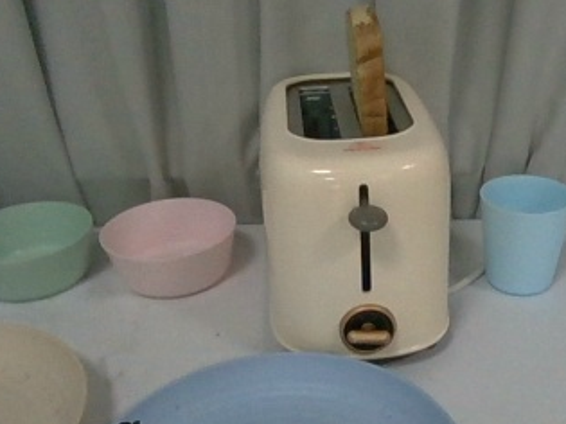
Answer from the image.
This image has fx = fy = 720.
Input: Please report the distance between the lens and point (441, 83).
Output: 63.2 cm
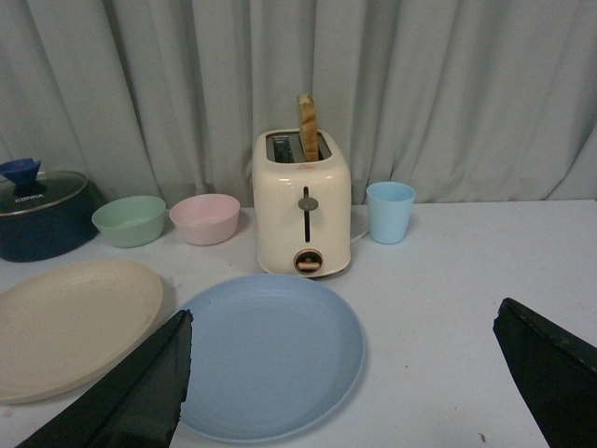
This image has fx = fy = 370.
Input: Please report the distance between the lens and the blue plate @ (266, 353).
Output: 42.1 cm
